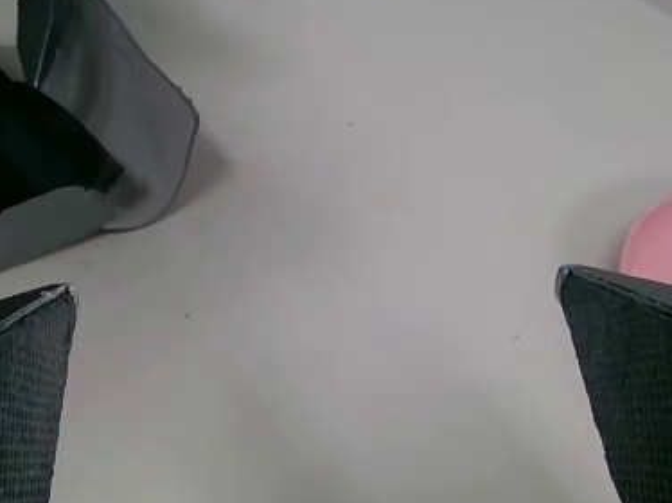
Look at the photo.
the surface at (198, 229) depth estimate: 29.6 centimetres
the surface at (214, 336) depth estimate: 25.8 centimetres
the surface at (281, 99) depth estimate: 37.2 centimetres
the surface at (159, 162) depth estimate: 29.1 centimetres
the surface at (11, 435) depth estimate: 7.2 centimetres
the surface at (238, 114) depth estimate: 35.6 centimetres
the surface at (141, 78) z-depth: 29.1 centimetres
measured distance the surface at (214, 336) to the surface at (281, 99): 15.9 centimetres
